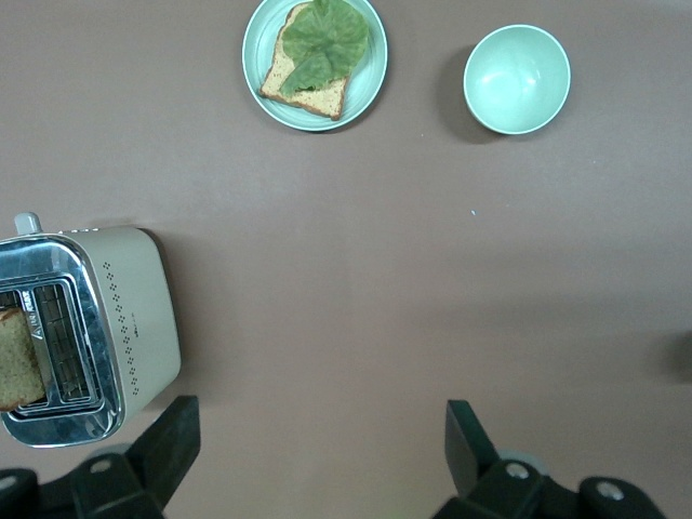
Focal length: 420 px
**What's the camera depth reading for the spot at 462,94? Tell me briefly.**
The depth of the spot at 462,94 is 59.1 cm.

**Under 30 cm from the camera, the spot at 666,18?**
no

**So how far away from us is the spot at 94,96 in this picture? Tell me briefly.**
The spot at 94,96 has a depth from the camera of 61.2 cm.

